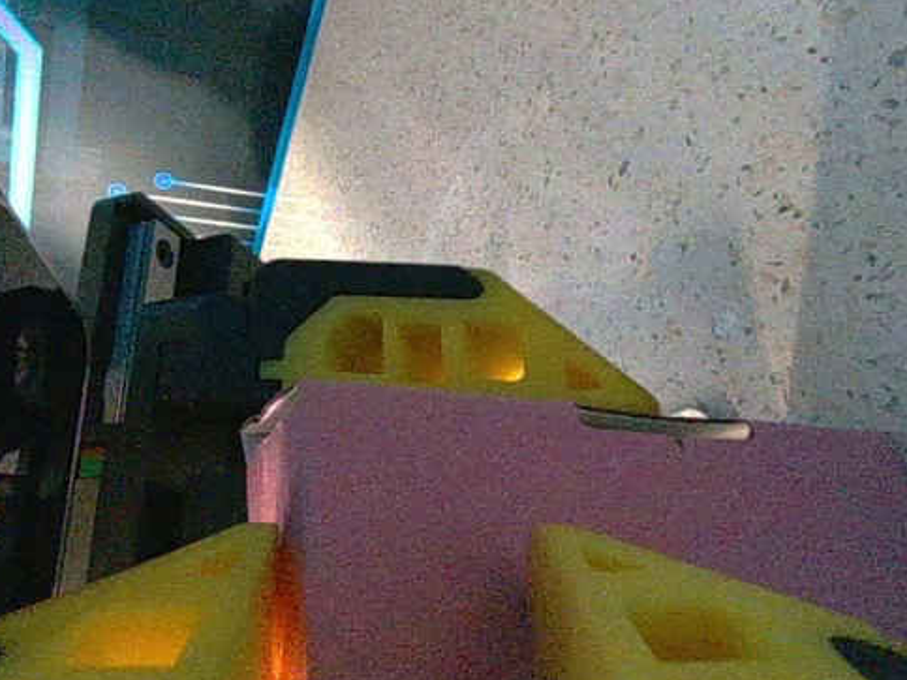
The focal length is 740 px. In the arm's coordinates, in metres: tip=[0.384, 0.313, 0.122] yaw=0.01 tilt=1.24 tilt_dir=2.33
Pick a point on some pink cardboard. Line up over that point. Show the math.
Pink cardboard: at (406, 496)
Going straight down, the gripper lands at: (751, 549)
Offset right in the picture ≈ 0.003 m
Offset up in the picture ≈ 0.008 m
Picture right, in the arm's axes = (cos(yaw), sin(yaw)) = (cos(0.01), sin(0.01)) = (1.000, 0.010)
Picture up, in the arm's axes = (-sin(yaw), cos(yaw)) = (-0.010, 1.000)
Move = offset right * picture right + offset up * picture up = 0.003 * (1.000, 0.010) + 0.008 * (-0.010, 1.000) = (0.003, 0.008) m
Target = tip + move = (0.384, 0.313) + (0.003, 0.008) = (0.387, 0.321) m
Length of the move = sqrt(0.003^2 + 0.008^2) = 0.009 m
Lined up before the move (within 0.02 m)? 0.009 < 0.02, so yes
